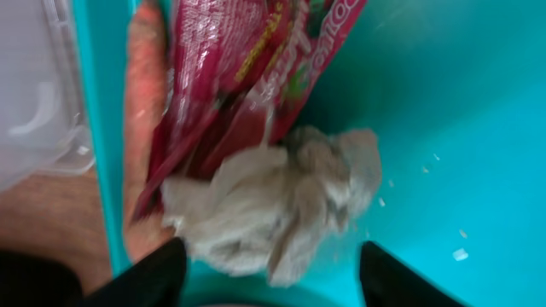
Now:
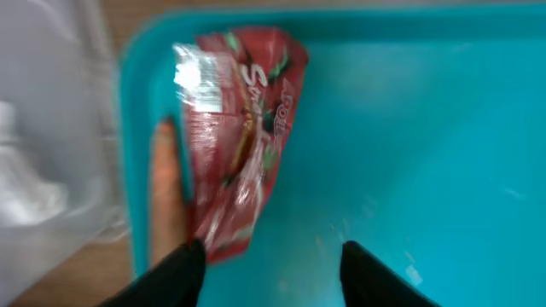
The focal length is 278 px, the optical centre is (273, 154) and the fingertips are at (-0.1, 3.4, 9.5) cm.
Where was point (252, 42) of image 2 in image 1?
out of view
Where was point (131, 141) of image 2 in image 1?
[93, 31]
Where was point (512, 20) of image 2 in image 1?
out of view
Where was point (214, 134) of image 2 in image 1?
[214, 27]
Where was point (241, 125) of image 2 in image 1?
[263, 20]
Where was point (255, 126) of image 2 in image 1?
[288, 24]
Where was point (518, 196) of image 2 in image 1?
out of view
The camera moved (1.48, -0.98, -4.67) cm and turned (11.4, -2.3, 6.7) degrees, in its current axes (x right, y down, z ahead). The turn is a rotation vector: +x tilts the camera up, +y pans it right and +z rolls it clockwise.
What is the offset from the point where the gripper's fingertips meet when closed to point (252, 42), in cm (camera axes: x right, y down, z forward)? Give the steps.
Same point in image 1: out of view, so can't triangulate
Depth by eye: about 12.1 cm
Right of the camera = (x - centre x) * depth / focal length = (252 - 273) * 12.1 / 278 = -0.9 cm
Down from the camera = (y - centre y) * depth / focal length = (42 - 154) * 12.1 / 278 = -4.9 cm
From the fingertips = (right, down, depth) - fingertips = (-0.9, -4.9, 12.1) - (-0.1, 3.4, 9.5) = (-0.8, -8.3, 2.6) cm
Between the fingers? no
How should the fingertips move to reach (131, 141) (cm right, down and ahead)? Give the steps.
Same point in image 1: (93, 31)
Lens distortion: small
Without the rotation = (93, 31) rotated by (-11.4, 2.3, -6.7) degrees = (109, 113)
Disparity in y = 113 - 141 = -28 px
Pixels from centre = 113 - 154 = -41 px
Depth = (focal length * move down - pixels from centre * move ahead) / disparity = (278 * (-0.98) - (-41) * (-4.67)) / (-28) = (-272.44 - 191.47) / (-28) = -463.91 / (-28) = 16.6 cm
Right of the camera = (x - centre x) * depth / focal length = (131 - 273) * 16.6 / 278 = -8.5 cm
Down from the camera = (y - centre y) * depth / focal length = (141 - 154) * 16.6 / 278 = -0.8 cm
From the fingertips = (right, down, depth) - fingertips = (-8.5, -0.8, 16.6) - (-0.1, 3.4, 9.5) = (-8.4, -4.2, 7.1) cm
Between the fingers? no
